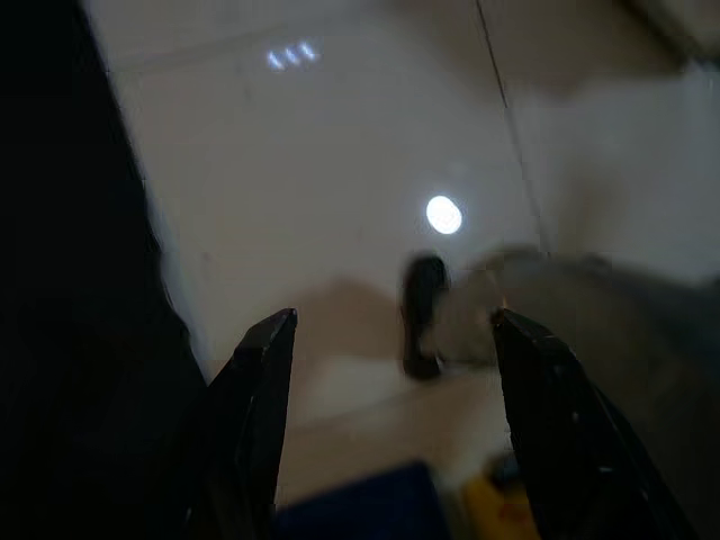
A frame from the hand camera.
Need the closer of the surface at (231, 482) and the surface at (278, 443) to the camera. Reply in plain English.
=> The surface at (231, 482) is in front.
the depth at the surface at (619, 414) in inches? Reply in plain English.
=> Somewhere near 3.0 in.
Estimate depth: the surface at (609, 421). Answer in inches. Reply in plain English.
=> Approximately 2.9 in.
